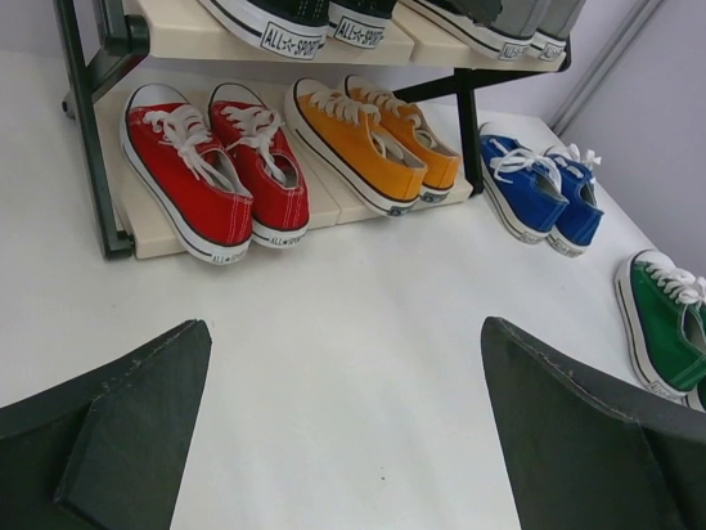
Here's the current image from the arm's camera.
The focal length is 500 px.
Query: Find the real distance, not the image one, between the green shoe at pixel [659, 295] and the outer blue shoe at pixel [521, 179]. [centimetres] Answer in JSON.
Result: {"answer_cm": 23.5}
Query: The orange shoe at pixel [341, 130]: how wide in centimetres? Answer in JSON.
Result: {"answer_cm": 8.2}
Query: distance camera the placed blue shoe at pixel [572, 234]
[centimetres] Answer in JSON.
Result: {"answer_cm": 70.3}
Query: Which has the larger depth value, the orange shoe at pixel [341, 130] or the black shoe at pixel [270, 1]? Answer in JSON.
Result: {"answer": "orange shoe"}
